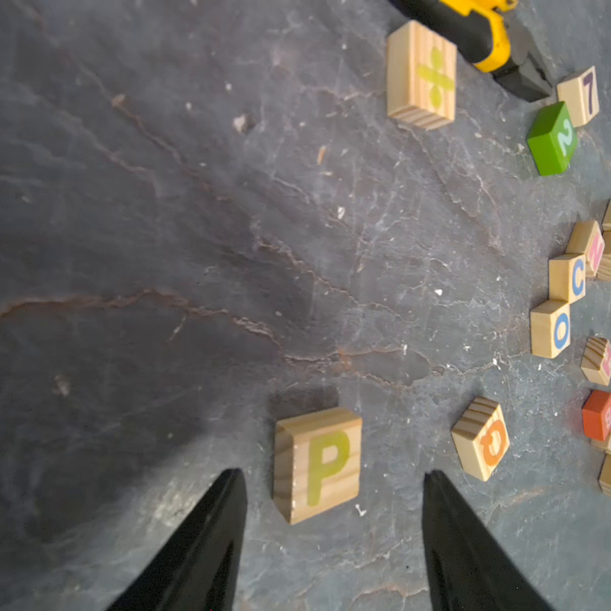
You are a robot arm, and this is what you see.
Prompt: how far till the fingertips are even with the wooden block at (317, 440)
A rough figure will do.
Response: 2 centimeters

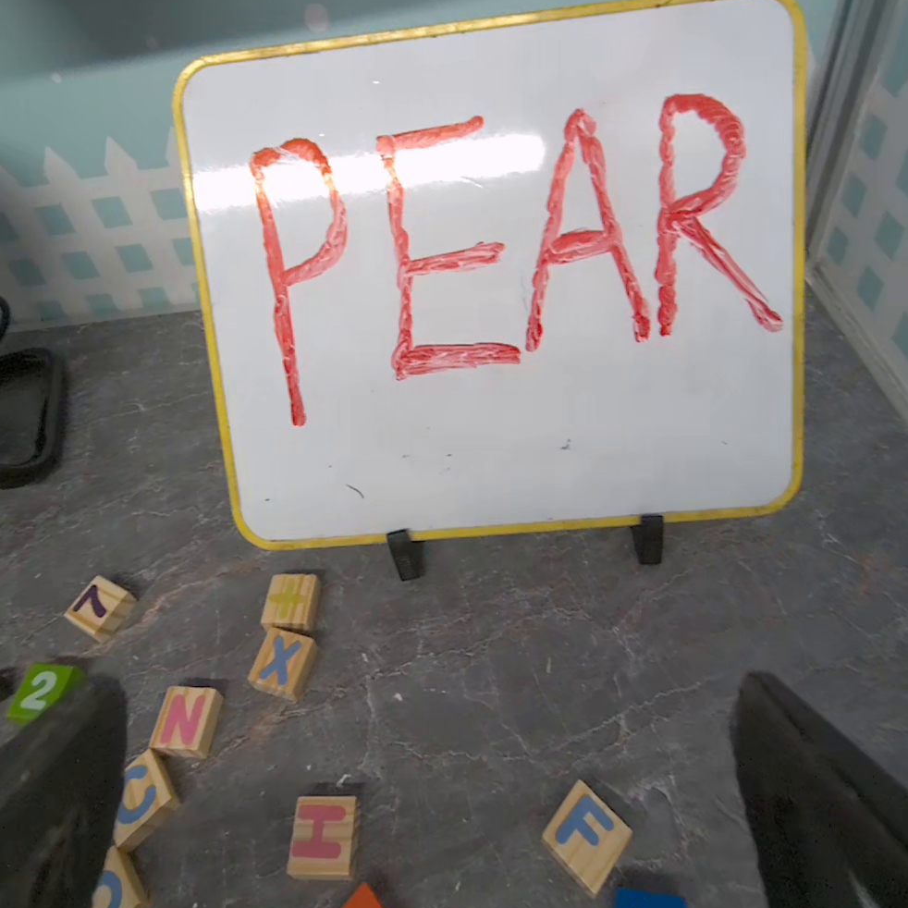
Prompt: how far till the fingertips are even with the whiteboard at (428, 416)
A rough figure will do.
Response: 27 centimeters

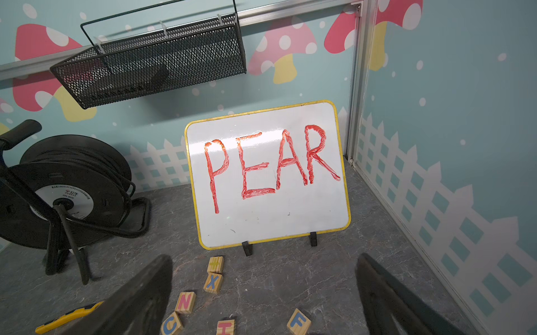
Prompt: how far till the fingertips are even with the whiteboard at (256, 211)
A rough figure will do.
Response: 28 centimeters

